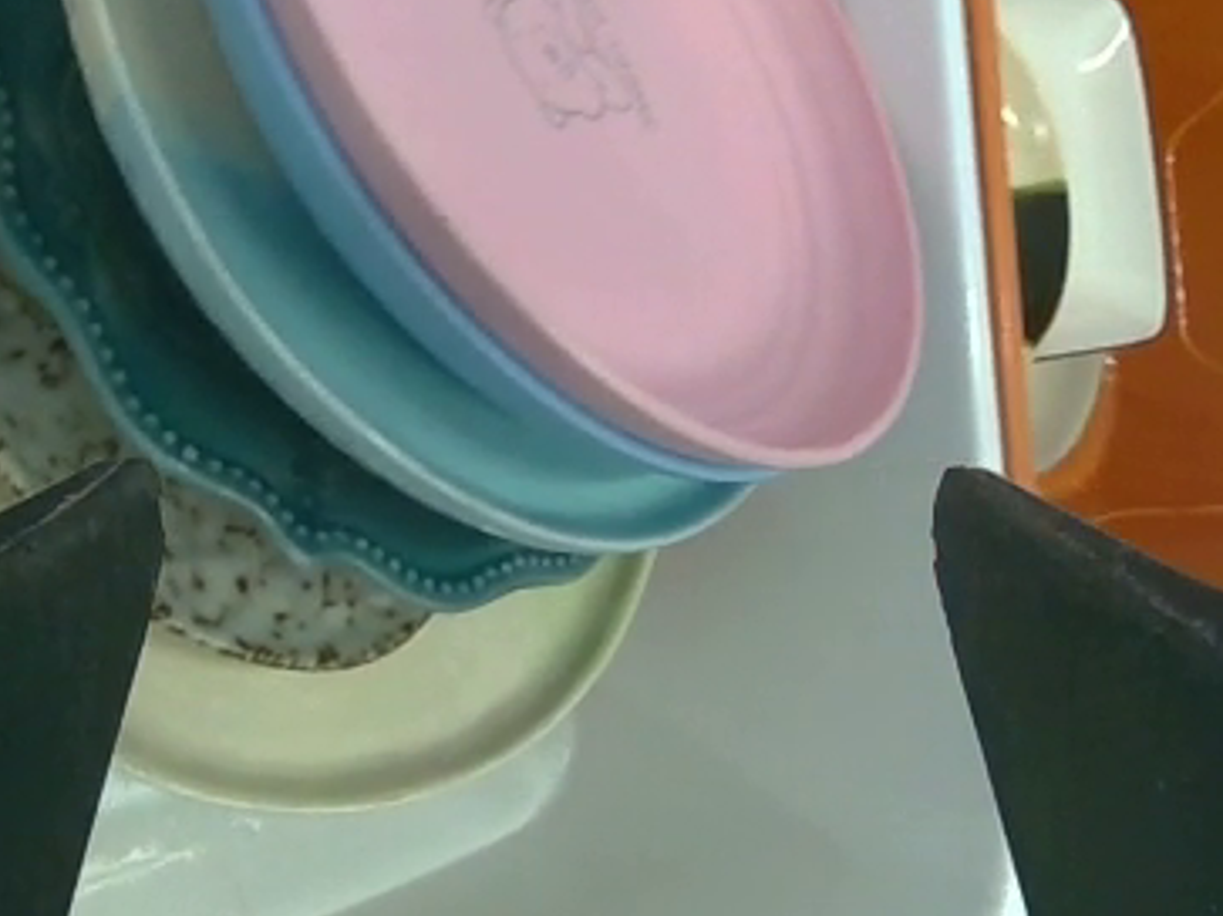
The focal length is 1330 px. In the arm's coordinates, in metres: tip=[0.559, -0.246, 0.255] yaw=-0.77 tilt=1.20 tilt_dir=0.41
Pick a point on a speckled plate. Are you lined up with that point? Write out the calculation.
Speckled plate: at (264, 607)
Spot straight below the gripper: (222, 507)
Gap right in the picture ≈ 0.050 m
Gap up in the picture ≈ -0.018 m
Picture right, in the arm's axes = (cos(yaw), sin(yaw)) = (cos(-0.77), sin(-0.77)) = (0.718, -0.696)
Picture up, in the arm's axes = (-sin(yaw), cos(yaw)) = (0.696, 0.718)
Move = gap right × picture right + gap up × picture up = 0.050 × (0.718, -0.696) + (-0.018) × (0.696, 0.718) = (0.023, -0.048) m
Target = tip + move = (0.559, -0.246) + (0.023, -0.048) = (0.582, -0.294) m
Length of the move = √(0.023² + (-0.048)²) = 0.053 m
Lined up (within 0.02 m)? 0.053 ≥ 0.02, so no
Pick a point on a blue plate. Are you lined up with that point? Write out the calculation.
Blue plate: at (281, 102)
Spot straight below the gripper: (222, 507)
Gap right in the picture ≈ -0.003 m
Gap up in the picture ≈ 0.059 m
Picture right, in the arm's axes = (cos(yaw), sin(yaw)) = (cos(-0.77), sin(-0.77)) = (0.718, -0.696)
Picture up, in the arm's axes = (-sin(yaw), cos(yaw)) = (0.696, 0.718)
Move = gap right × picture right + gap up × picture up = -0.003 × (0.718, -0.696) + 0.059 × (0.696, 0.718) = (0.039, 0.044) m
Target = tip + move = (0.559, -0.246) + (0.039, 0.044) = (0.598, -0.202) m
Length of the move = √(0.039² + 0.044²) = 0.059 m
Lined up (within 0.02 m)? 0.059 ≥ 0.02, so no
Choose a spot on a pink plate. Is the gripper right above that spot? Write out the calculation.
Pink plate: at (564, 21)
Spot straight below the gripper: (222, 507)
Gap right in the picture ≈ 0.079 m
Gap up in the picture ≈ 0.102 m
Picture right, in the arm's axes = (cos(yaw), sin(yaw)) = (cos(-0.77), sin(-0.77)) = (0.718, -0.696)
Picture up, in the arm's axes = (-sin(yaw), cos(yaw)) = (0.696, 0.718)
Move = gap right × picture right + gap up × picture up = 0.079 × (0.718, -0.696) + 0.102 × (0.696, 0.718) = (0.128, 0.018) m
Target = tip + move = (0.559, -0.246) + (0.128, 0.018) = (0.687, -0.228) m
Length of the move = √(0.128² + 0.018²) = 0.129 m
Lined up (within 0.02 m)? 0.129 ≥ 0.02, so no
